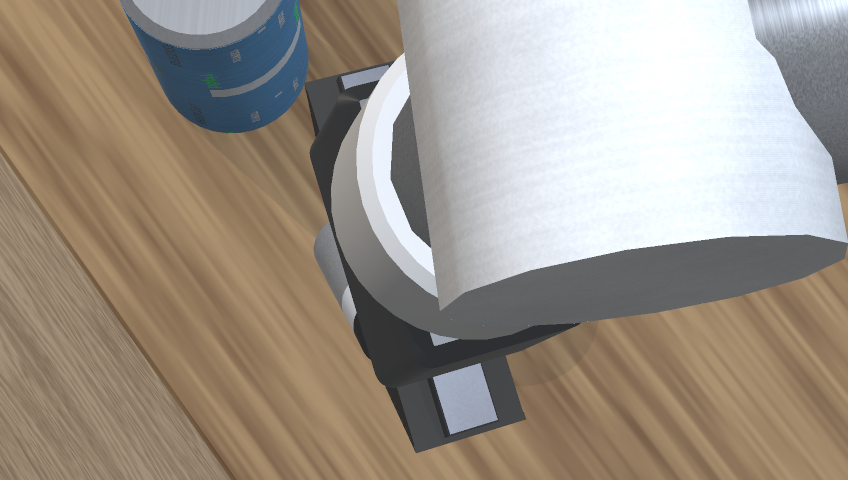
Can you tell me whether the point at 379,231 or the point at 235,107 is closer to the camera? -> point at 379,231
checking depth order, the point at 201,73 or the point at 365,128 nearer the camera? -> point at 365,128
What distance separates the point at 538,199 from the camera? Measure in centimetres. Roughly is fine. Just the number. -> 26
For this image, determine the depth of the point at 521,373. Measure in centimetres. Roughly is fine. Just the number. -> 70
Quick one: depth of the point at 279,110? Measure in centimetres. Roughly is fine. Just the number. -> 71
